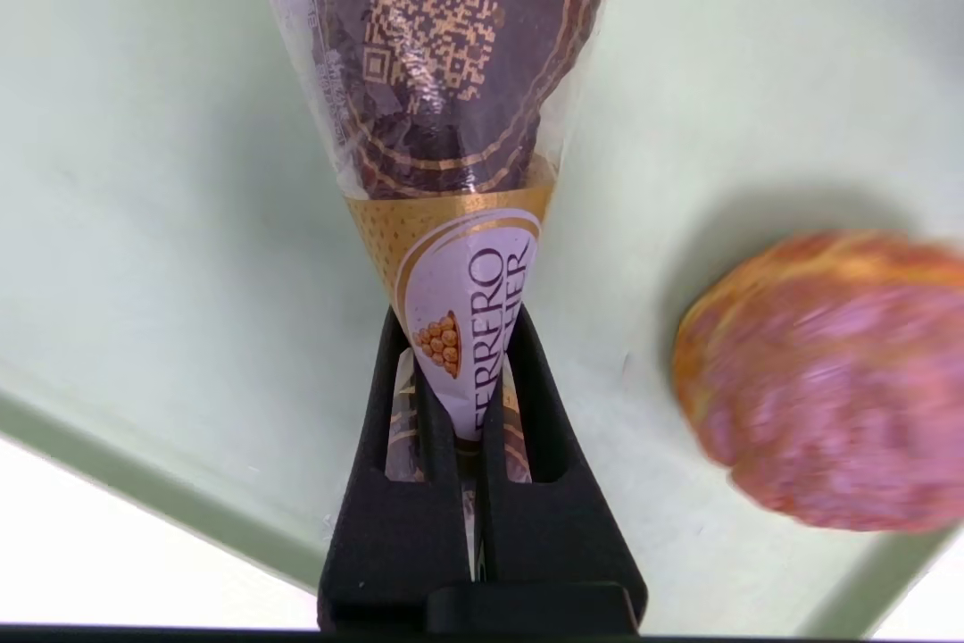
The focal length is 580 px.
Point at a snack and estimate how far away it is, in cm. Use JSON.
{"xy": [819, 364], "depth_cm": 12.5}
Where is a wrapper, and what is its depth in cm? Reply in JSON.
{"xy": [435, 77], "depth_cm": 6.4}
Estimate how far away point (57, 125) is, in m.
0.18
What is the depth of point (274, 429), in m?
0.19
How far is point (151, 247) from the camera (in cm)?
18.4
